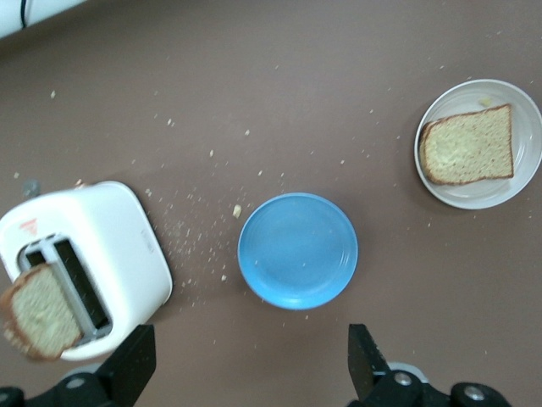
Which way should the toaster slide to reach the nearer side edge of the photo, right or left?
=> left
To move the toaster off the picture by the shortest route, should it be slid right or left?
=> left
